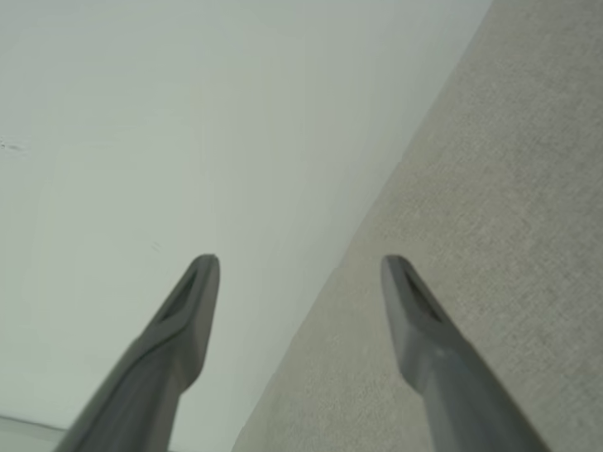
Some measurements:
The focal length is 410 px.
- nearest to cam (the spot at pixel (103, 109)|the spot at pixel (126, 300)): spot at pixel (103, 109)
- distance from camera to the spot at pixel (56, 49) (inches): 21.9
- the spot at pixel (279, 87) / the spot at pixel (89, 57) distance (inches): 10.6
